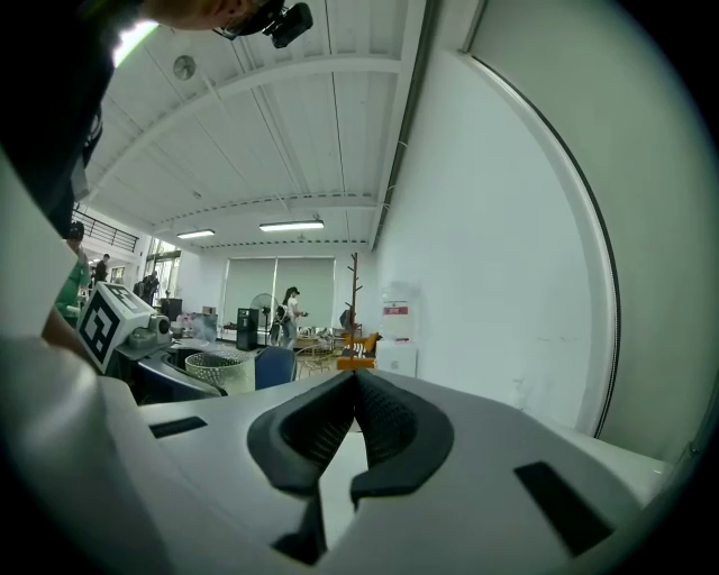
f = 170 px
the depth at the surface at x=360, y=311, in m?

4.016 m

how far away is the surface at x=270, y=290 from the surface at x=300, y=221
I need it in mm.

2208 mm

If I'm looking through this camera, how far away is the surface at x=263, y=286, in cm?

401.1 cm

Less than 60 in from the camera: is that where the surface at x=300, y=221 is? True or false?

False

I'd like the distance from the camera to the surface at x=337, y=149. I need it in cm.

162.7 cm

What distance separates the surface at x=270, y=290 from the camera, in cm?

401.6 cm

